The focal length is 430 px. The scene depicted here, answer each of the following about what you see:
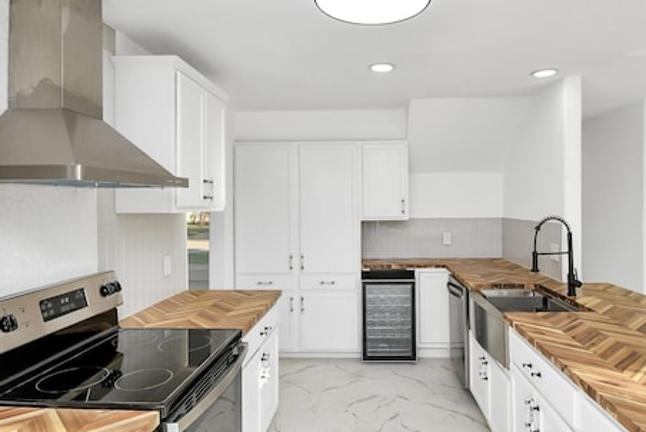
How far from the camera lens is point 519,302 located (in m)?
2.92

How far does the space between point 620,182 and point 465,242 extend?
1.51m

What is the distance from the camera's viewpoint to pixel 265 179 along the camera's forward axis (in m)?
4.11

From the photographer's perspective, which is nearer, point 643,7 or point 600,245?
point 643,7

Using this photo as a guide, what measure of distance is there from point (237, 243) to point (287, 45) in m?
2.20

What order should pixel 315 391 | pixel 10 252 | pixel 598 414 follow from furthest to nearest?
pixel 315 391
pixel 10 252
pixel 598 414

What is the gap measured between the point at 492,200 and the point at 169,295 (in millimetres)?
3200

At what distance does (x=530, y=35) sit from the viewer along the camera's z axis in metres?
2.17

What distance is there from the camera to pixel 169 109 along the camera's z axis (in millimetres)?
2148

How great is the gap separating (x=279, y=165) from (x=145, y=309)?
1.96m

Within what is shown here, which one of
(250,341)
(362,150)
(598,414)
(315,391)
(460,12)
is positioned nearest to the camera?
(598,414)

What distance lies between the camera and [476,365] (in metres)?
2.88

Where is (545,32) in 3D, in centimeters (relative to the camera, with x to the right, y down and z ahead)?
(114, -94, 212)

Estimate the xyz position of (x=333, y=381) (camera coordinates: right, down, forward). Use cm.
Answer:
(10, 136, 359)

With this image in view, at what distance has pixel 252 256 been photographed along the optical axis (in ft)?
13.6

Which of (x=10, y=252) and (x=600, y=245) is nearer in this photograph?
(x=10, y=252)

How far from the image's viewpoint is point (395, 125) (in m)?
4.14

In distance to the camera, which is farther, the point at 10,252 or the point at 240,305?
the point at 240,305

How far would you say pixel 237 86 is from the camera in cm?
328

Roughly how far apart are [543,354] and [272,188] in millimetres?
2903

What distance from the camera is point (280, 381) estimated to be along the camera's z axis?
3.63m

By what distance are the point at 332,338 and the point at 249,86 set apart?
234 cm

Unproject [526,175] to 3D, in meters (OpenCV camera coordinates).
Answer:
(1.79, -0.36, 3.66)
